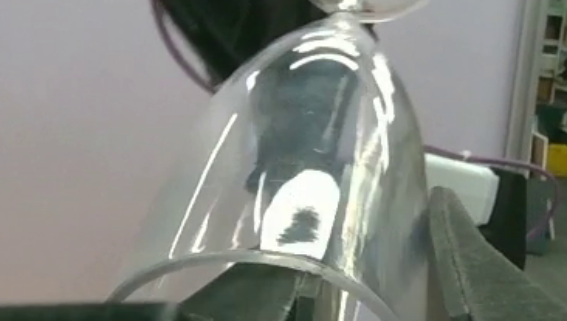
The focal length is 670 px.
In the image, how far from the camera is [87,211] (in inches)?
33.68

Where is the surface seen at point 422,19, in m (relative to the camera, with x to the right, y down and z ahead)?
(0.176, -0.178, 0.824)

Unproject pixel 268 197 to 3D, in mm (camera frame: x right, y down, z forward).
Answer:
(-2, 6, 108)

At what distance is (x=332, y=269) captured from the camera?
0.097 m

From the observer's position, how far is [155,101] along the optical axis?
0.828 m

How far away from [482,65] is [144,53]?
423 mm

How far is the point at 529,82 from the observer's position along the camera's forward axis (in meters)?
0.840

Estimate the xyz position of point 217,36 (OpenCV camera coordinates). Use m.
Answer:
(-0.032, -0.063, 0.345)

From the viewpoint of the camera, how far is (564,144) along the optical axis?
5.735m

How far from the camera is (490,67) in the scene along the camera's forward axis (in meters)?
0.848

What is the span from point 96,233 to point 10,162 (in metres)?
0.130

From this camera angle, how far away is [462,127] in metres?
0.866

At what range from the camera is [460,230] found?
0.112 metres

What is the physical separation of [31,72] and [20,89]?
23 mm

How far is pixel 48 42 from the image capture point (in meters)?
0.799
